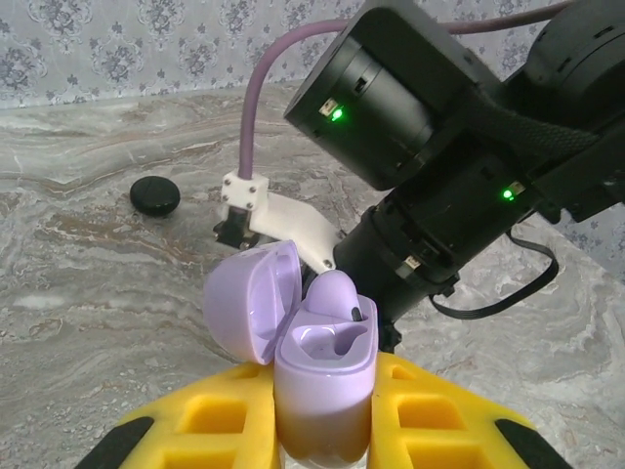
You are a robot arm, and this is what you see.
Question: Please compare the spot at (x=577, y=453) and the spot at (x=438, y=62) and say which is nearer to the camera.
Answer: spot at (x=438, y=62)

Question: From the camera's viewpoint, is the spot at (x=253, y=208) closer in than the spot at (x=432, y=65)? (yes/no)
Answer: No.

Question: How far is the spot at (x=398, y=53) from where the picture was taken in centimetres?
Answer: 14.7

